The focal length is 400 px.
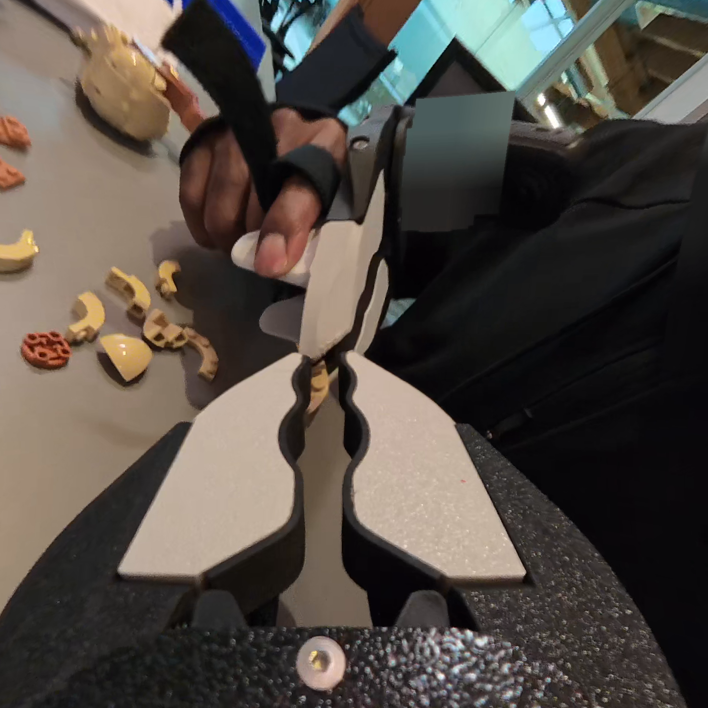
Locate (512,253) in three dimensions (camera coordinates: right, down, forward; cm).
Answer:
(12.5, -7.8, 34.0)

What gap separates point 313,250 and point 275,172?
36 mm

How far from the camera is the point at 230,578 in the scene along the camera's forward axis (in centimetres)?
6.0

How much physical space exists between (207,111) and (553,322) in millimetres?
405

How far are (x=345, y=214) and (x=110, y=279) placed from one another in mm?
121

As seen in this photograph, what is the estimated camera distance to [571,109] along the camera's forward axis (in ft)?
16.724

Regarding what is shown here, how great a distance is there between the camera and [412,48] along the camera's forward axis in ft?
13.410

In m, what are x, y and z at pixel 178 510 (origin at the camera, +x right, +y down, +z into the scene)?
(-0.032, 0.029, 0.068)

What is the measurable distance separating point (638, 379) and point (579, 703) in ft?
0.767

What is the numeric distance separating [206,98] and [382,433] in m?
0.503

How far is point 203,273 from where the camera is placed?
25.5cm

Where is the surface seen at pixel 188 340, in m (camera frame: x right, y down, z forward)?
(-0.088, -0.006, 0.204)

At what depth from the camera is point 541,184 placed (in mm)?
209

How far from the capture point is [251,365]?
0.233 meters

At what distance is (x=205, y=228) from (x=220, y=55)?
89mm

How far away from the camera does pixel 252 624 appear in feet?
0.459

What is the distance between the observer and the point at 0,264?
0.154 m

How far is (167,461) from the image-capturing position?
79 mm
